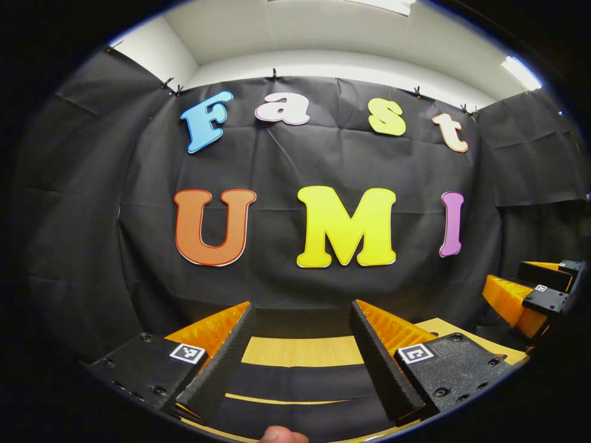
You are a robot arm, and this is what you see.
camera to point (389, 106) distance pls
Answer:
677 millimeters
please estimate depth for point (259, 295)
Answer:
632 millimeters
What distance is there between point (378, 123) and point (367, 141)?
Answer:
129 millimeters
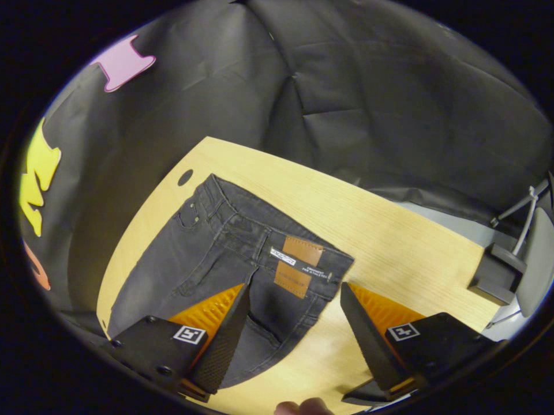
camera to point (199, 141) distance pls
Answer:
552 millimeters
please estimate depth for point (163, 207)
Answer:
424 millimeters
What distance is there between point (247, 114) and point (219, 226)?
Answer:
495 millimeters
